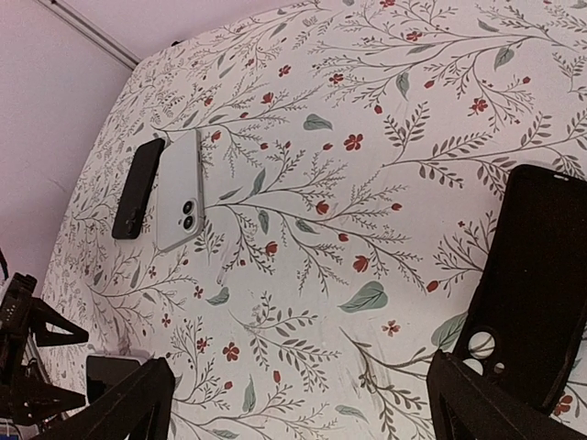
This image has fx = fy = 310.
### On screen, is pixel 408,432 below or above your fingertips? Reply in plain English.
Pixel 408,432 appears below the fingertips in the frame.

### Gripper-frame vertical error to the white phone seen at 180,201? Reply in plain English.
The up/down move of the end effector in its own frame that lines it up with the white phone seen at 180,201 is 3 centimeters down.

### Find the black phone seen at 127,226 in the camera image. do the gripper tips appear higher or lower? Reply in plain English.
The gripper tips are lower in the camera image.

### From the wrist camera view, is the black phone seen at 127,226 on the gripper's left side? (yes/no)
yes

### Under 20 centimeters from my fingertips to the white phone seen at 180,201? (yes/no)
no

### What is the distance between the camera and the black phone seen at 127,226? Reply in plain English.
In this image, the depth of the black phone seen at 127,226 is roughly 37 centimeters.

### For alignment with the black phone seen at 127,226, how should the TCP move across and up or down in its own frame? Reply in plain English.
In the gripper frame, pointing the fingers straight at the black phone seen at 127,226 calls for a shift of 22 centimeters left and 8 centimeters down.

